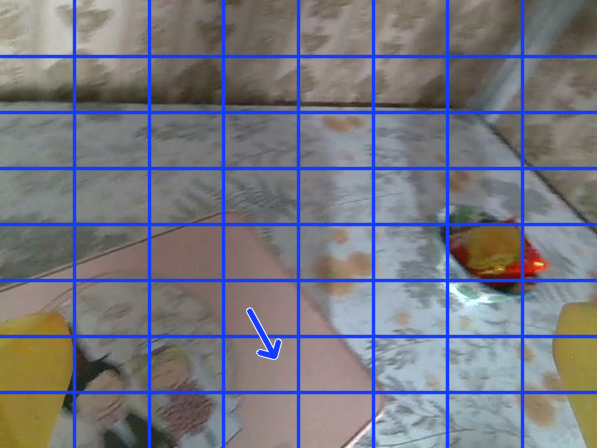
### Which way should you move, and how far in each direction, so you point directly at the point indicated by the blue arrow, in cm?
1.9 to the left / 16.8 down

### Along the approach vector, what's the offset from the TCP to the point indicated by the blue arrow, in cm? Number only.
14.4

